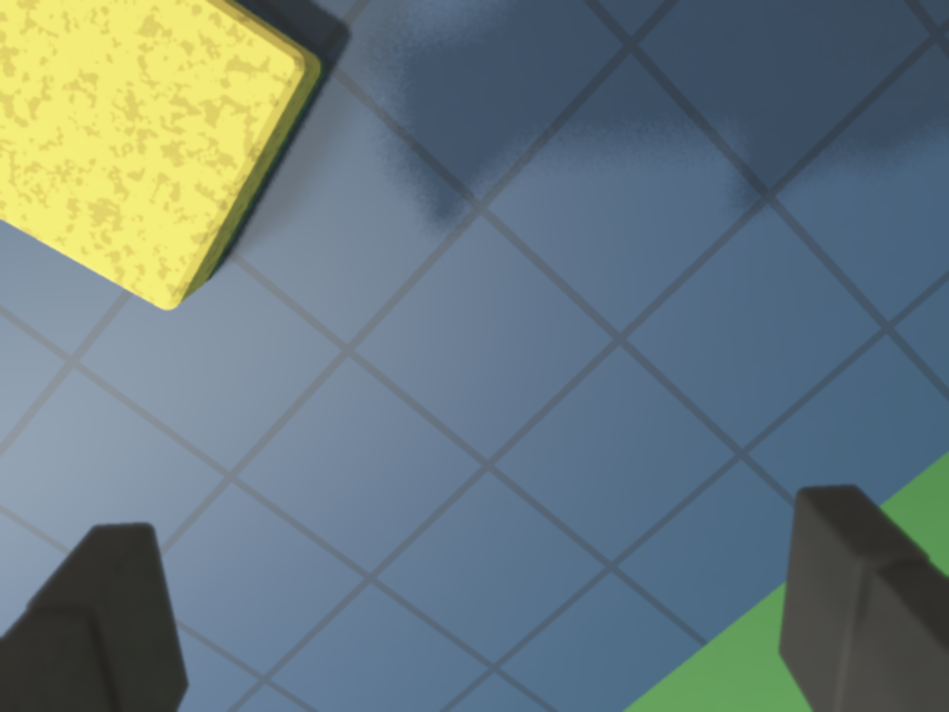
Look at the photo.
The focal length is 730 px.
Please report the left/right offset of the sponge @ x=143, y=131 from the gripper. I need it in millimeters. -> Left: 76 millimeters.
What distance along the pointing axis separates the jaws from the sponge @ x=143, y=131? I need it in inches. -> Approx. 4.1 inches.
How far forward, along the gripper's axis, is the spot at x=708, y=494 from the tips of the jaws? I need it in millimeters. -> Approx. 140 millimeters.
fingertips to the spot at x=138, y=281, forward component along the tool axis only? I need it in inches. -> Approx. 4.2 inches.
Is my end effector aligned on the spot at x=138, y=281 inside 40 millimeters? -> No.
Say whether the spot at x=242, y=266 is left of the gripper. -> Yes.
